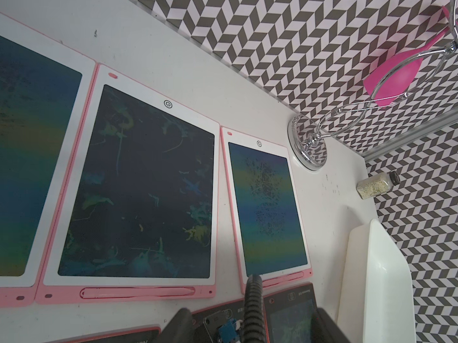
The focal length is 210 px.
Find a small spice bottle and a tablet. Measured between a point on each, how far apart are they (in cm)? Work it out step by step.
Small spice bottle: at (380, 183), depth ~ 68.0 cm
Tablet: at (271, 245), depth ~ 41.1 cm
Gap in the image plane ~ 40.7 cm
Depth gap = 68.0 - 41.1 = 26.9 cm
Straight-line distance = sqrt(gap in the image plane**2 + depth gap**2) = sqrt(40.7**2 + 26.9**2) = 48.8 cm
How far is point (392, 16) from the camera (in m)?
0.448
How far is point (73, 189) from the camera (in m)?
0.244
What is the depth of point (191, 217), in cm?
32.5
